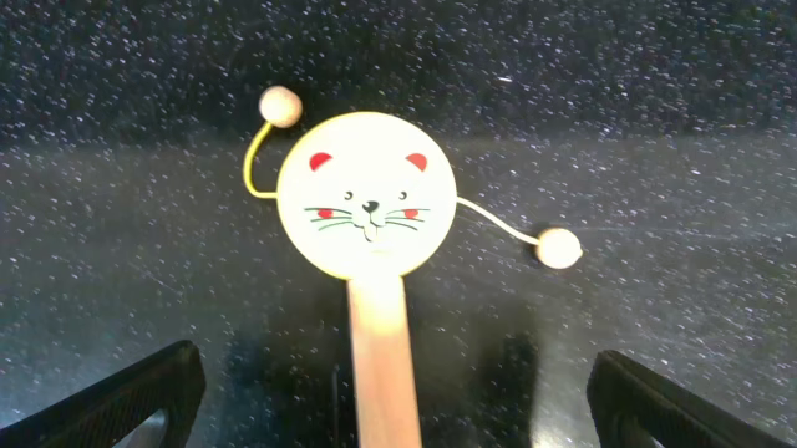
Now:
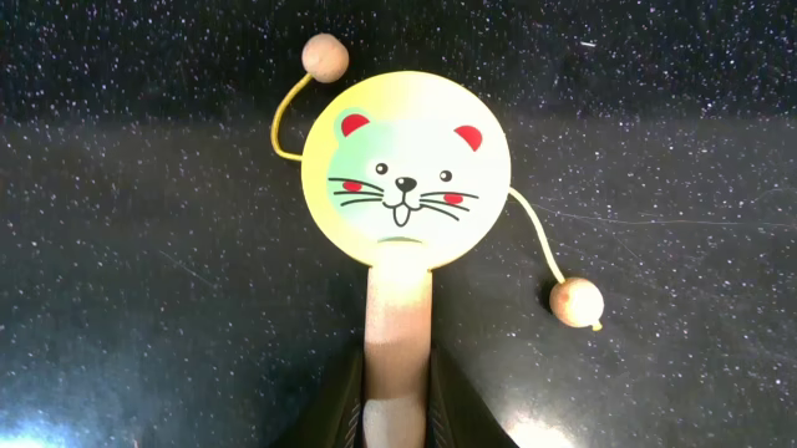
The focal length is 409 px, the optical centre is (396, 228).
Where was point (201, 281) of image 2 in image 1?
[167, 290]
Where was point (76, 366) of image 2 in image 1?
[51, 369]
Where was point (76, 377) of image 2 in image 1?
[51, 379]
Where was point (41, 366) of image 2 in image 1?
[19, 370]
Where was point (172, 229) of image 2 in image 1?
[141, 244]
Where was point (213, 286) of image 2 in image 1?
[178, 294]
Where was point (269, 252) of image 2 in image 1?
[229, 262]
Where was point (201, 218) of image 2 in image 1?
[167, 234]
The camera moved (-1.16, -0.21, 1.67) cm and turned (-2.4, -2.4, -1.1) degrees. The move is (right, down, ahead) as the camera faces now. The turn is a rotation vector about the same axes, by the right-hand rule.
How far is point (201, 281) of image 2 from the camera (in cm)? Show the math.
In image 1: (167, 290)
Lens distortion: small
Without the rotation = (167, 290) rotated by (2.4, 2.4, 1.1) degrees = (189, 267)
Disparity in y = 267 − 281 = -14 px
Pixels from centre = 267 − 228 = 39 px
Depth = (focal length × move down − pixels from centre × move ahead) / disparity = (409 × (-0.21) − 39 × 1.67) / (-14) = (-85.89 − 65.13) / (-14) = -151.02 / (-14) = 10.8 cm
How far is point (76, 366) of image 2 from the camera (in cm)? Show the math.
In image 1: (51, 369)
Lens distortion: small
Without the rotation = (51, 369) rotated by (2.4, 2.4, 1.1) degrees = (81, 340)
Disparity in y = 340 − 366 = -26 px
Pixels from centre = 340 − 228 = 112 px
Depth = (focal length × move down − pixels from centre × move ahead) / disparity = (409 × (-0.21) − 112 × 1.67) / (-26) = (-85.89 − 187.04) / (-26) = -272.93 / (-26) = 10.5 cm
